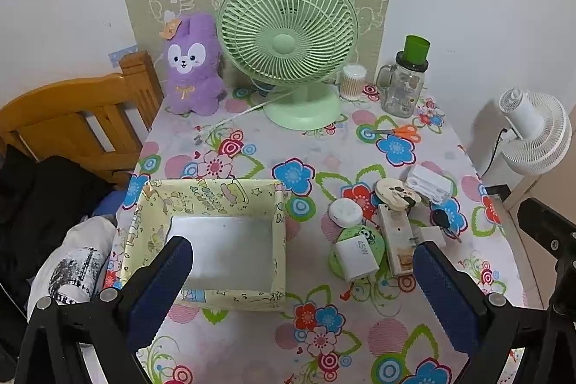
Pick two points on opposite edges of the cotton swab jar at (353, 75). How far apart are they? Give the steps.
Physical size ≈ 8.8 cm
Opposite edges: (349, 100), (356, 63)
Size in the image = √((356 − 349)² + (100 − 63)²) = 38 px
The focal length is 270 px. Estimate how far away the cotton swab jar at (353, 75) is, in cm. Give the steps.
Distance from the camera = focal length × physical size ÷ size in the image = 270 × 8.8 ÷ 38 = 62.5 cm
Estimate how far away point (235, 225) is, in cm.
39.1
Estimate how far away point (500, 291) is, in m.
0.32
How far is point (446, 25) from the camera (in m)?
0.54
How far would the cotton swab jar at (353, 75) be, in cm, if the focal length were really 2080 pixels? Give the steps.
Distance from the camera = focal length × physical size ÷ size in the image = 2080 × 8.8 ÷ 38 = 481.7 cm
